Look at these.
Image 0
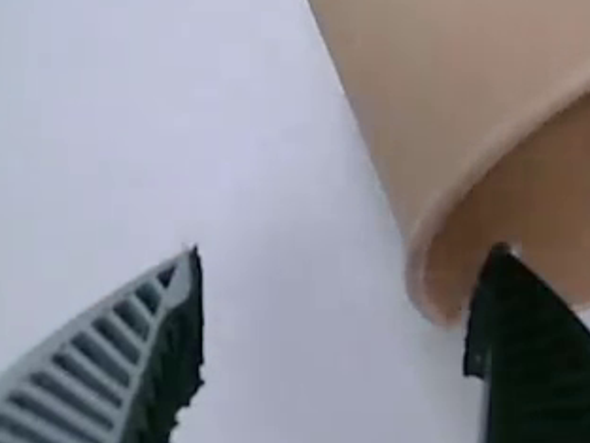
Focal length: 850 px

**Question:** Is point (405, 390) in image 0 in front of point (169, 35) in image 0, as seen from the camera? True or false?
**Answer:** True.

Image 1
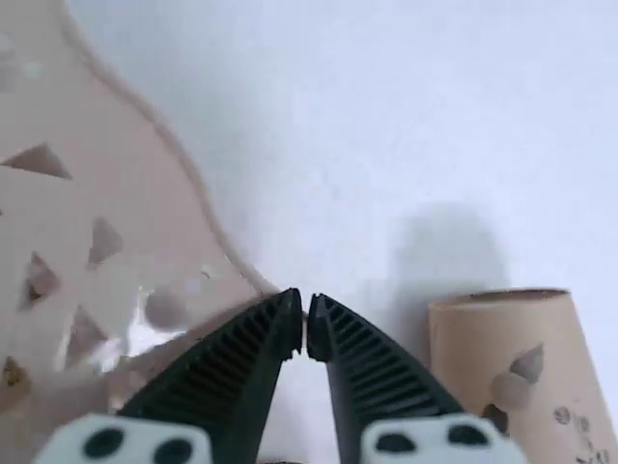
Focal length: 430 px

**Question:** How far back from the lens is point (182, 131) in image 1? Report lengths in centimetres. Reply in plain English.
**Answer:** Point (182, 131) in image 1 sits 17.3 centimetres from the camera.

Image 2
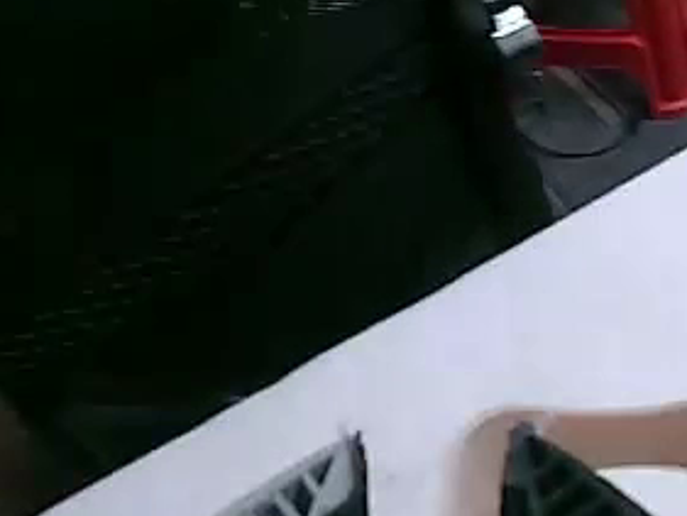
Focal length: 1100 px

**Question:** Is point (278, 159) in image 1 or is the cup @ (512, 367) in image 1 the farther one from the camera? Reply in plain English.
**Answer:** Of point (278, 159) in image 1 and the cup @ (512, 367) in image 1, the camera is farther from point (278, 159) in image 1.

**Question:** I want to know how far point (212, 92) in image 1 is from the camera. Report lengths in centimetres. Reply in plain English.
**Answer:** The distance between the lens and point (212, 92) in image 1 is 17.4 centimetres.

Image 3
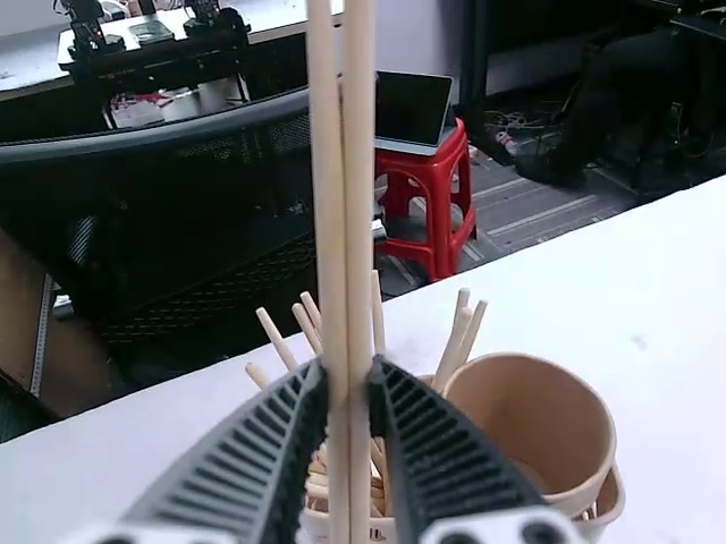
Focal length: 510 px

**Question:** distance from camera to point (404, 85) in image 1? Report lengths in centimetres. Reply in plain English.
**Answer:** Point (404, 85) in image 1 sits 18.8 centimetres from the camera.

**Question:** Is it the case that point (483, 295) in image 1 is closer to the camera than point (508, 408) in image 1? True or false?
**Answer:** False.

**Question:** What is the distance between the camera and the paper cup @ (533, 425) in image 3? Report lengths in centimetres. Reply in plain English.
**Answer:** The scene depth at the paper cup @ (533, 425) in image 3 is 26.5 centimetres.

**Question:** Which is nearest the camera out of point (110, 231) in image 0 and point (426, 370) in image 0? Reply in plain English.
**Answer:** For point (110, 231) in image 0 versus point (426, 370) in image 0, closer to the camera is point (426, 370) in image 0.

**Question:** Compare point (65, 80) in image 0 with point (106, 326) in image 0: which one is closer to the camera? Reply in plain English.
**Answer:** Of point (65, 80) in image 0 and point (106, 326) in image 0, the one in front from the camera's view is point (106, 326) in image 0.

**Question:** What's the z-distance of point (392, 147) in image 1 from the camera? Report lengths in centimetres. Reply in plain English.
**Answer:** The estimated depth of point (392, 147) in image 1 from the camera is 18.9 centimetres.

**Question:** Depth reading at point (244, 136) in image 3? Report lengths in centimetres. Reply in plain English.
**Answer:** The camera is separated from point (244, 136) in image 3 by 52.6 centimetres.

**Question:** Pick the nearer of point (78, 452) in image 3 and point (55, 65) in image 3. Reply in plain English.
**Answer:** Depth-wise, of point (78, 452) in image 3 and point (55, 65) in image 3, the nearer is point (78, 452) in image 3.

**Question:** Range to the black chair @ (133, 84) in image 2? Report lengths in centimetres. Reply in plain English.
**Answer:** The z-distance from the camera to the black chair @ (133, 84) in image 2 is 61.3 centimetres.

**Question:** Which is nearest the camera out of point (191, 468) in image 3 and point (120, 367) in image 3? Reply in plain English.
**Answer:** Measured from the camera, the closer of point (191, 468) in image 3 and point (120, 367) in image 3 is point (191, 468) in image 3.

